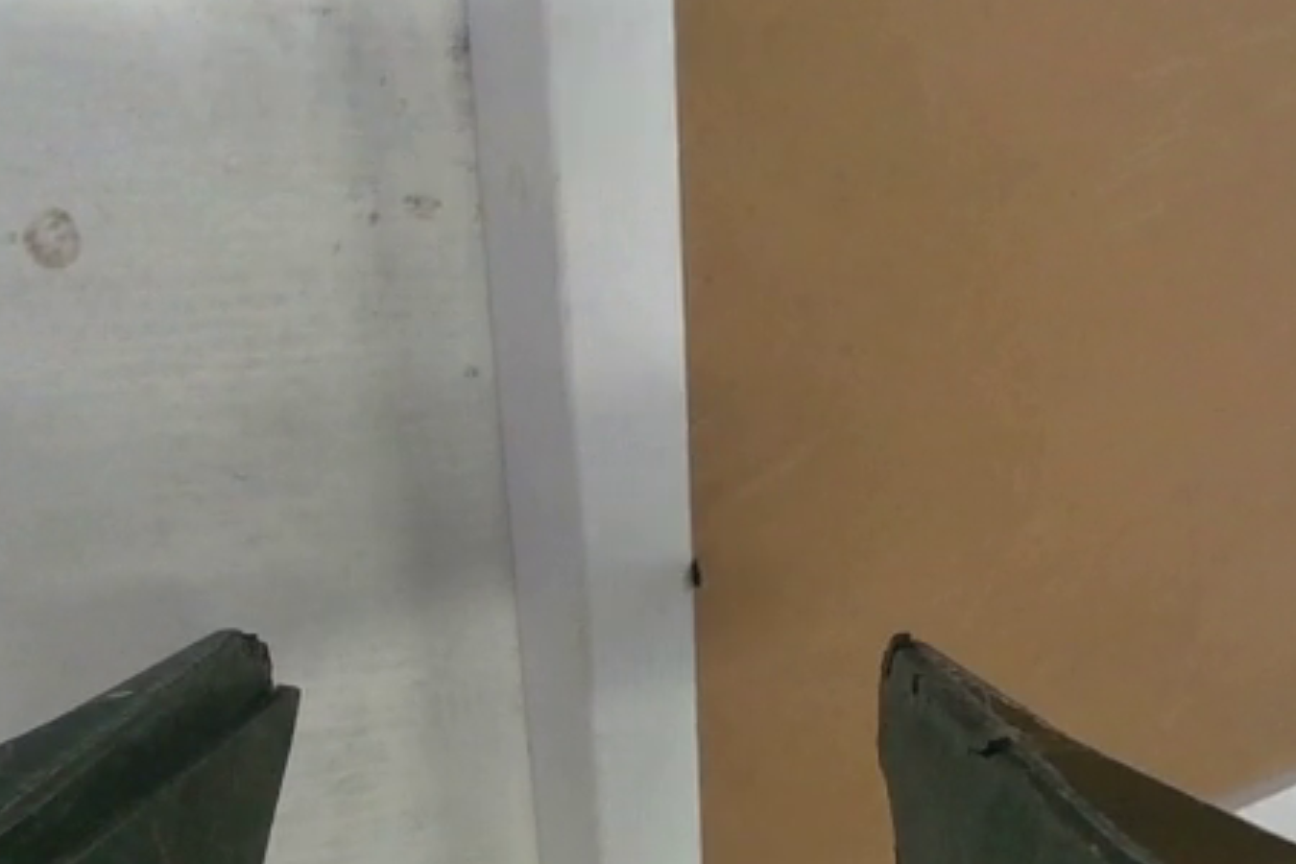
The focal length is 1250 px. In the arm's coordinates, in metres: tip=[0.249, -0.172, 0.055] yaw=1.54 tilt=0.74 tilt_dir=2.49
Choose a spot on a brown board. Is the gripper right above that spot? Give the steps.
Brown board: at (1262, 145)
Where the gripper would land: (438, 548)
Gap right in the picture ≈ 0.143 m
Gap up in the picture ≈ 0.059 m
Picture right, in the arm's axes = (cos(yaw), sin(yaw)) = (cos(1.54), sin(1.54)) = (0.031, 1.000)
Picture up, in the arm's axes = (-sin(yaw), cos(yaw)) = (-1.000, 0.031)
Move = gap right · picture right + gap up · picture up = 0.143 · (0.031, 1.000) + 0.059 · (-1.000, 0.031) = (-0.055, 0.145) m
Target = tip + move = (0.249, -0.172) + (-0.055, 0.145) = (0.194, -0.027) m
Distance to move = √((-0.055)² + 0.145²) = 0.155 m
Lined up (within 0.02 m)? 0.155 ≥ 0.02, so no
